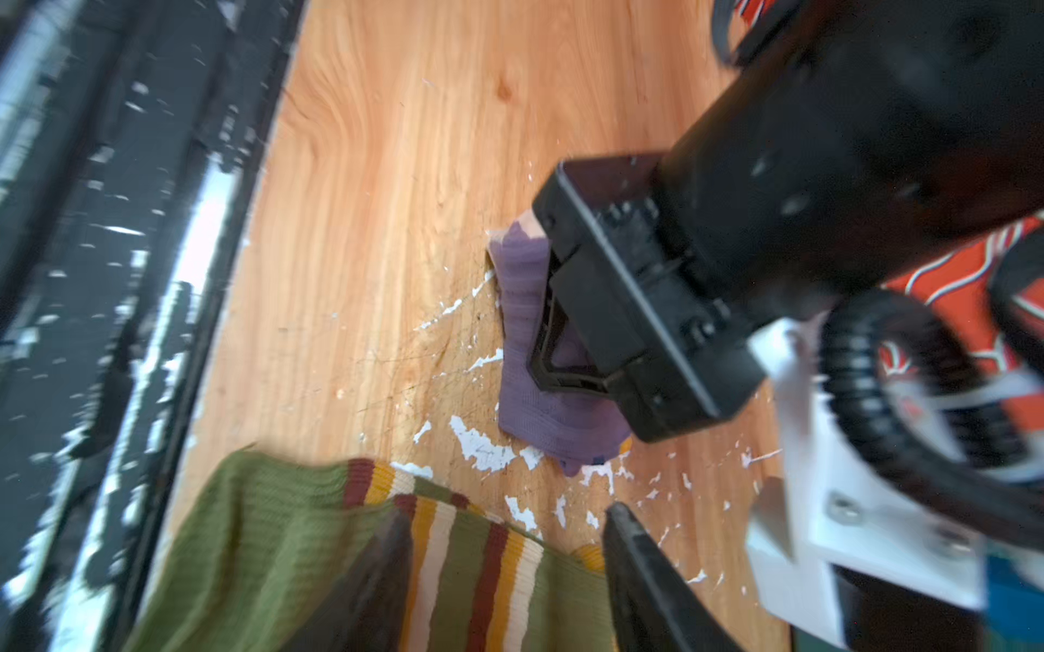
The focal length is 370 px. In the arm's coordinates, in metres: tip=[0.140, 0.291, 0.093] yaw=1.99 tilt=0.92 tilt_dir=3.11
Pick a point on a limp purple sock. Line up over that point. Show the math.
Limp purple sock: pixel (578, 426)
Spot straight below the gripper: (420, 495)
Gap right in the picture ≈ 0.062 m
Gap up in the picture ≈ 0.026 m
Picture right, in the arm's axes = (cos(yaw), sin(yaw)) = (cos(1.99), sin(1.99)) = (-0.407, 0.913)
Picture up, in the arm's axes = (-sin(yaw), cos(yaw)) = (-0.913, -0.407)
Move = gap right · picture right + gap up · picture up = 0.062 · (-0.407, 0.913) + 0.026 · (-0.913, -0.407) = (-0.049, 0.046) m
Goal = tip + move = (0.140, 0.291) + (-0.049, 0.046) = (0.091, 0.337) m
Length of the move = √((-0.049)² + 0.046²) = 0.067 m
Lined up to begin with (within 0.02 m)? 0.067 ≥ 0.02, so no
